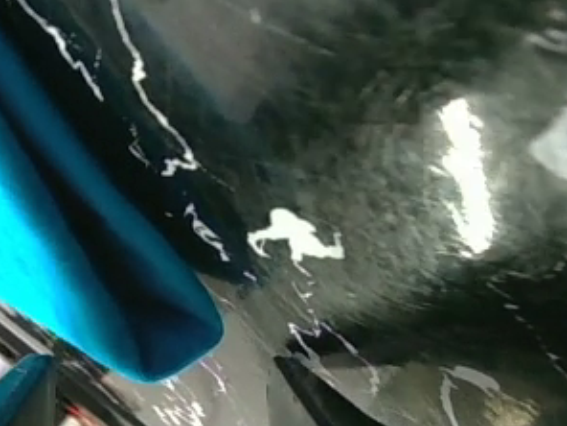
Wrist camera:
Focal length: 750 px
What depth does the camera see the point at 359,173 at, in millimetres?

about 82mm

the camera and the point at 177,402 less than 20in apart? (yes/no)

yes

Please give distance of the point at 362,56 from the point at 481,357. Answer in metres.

about 0.045m

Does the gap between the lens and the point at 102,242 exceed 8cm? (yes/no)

yes

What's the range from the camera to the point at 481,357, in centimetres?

about 9.6cm

